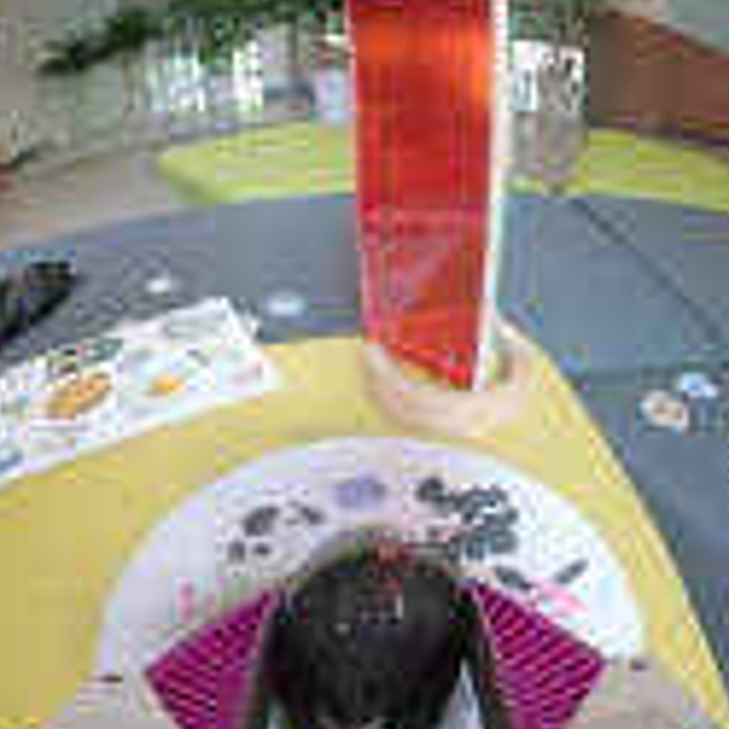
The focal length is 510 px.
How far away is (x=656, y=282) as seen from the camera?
527mm

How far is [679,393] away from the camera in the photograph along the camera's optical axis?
14.10 inches

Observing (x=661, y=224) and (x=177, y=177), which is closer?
(x=661, y=224)

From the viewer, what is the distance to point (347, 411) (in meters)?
0.29

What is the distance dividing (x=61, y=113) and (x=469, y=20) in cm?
678.9

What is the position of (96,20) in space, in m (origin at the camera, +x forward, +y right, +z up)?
(4.724, -3.422, 4.525)

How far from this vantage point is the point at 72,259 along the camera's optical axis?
654 millimetres

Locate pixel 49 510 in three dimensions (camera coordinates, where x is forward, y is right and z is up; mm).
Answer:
(233, -173, -78)

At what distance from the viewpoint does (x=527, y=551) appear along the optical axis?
20.5 centimetres

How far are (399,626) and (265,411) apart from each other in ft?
0.63

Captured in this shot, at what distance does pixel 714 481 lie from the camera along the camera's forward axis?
0.933 feet

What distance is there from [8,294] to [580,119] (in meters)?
5.04

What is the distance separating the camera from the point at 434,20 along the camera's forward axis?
17.2 centimetres

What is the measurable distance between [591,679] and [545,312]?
0.43 m

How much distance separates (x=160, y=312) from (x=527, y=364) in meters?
0.37

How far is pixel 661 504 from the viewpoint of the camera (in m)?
0.28

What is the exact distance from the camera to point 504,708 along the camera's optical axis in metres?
0.08

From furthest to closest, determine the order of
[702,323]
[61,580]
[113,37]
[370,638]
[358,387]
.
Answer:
[113,37] → [702,323] → [358,387] → [61,580] → [370,638]

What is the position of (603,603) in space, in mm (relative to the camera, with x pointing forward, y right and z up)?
(179, 101, -98)

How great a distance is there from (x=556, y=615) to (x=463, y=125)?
0.662ft

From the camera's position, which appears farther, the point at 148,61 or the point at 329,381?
the point at 148,61

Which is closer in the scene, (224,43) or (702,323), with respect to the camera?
(702,323)

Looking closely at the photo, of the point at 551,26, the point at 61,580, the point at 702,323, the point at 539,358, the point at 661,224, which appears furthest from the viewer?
the point at 551,26
